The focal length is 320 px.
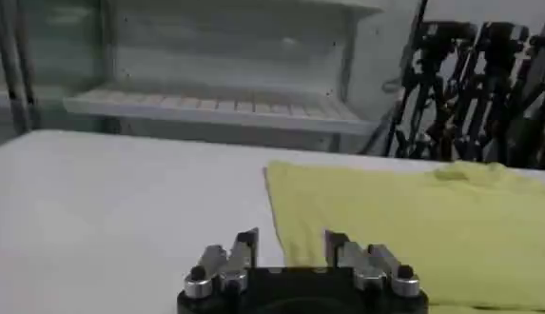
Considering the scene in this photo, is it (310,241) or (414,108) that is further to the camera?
(414,108)

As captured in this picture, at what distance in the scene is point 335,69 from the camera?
1274 mm

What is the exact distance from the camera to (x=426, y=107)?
106.8 cm

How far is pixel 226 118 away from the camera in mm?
936

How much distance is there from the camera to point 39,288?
0.677 feet

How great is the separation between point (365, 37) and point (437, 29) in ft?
0.758

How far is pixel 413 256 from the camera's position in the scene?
282 mm

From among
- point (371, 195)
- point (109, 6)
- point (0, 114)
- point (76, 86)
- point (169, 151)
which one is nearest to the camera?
point (371, 195)

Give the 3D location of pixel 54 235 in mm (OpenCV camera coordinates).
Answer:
(-181, 65, 257)

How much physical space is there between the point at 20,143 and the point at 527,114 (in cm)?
170.9

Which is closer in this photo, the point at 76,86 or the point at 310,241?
the point at 310,241

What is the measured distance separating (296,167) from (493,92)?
1.105 m

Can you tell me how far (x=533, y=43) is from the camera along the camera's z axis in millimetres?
1274

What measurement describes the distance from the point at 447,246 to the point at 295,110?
0.797 meters

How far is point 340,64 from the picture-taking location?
1261 mm

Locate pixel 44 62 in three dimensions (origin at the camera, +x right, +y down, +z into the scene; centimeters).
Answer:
(-58.7, -24.3, 80.5)

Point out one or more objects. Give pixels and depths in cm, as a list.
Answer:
- T-shirt [443,230]: 32.8 cm

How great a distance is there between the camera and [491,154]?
4.432ft
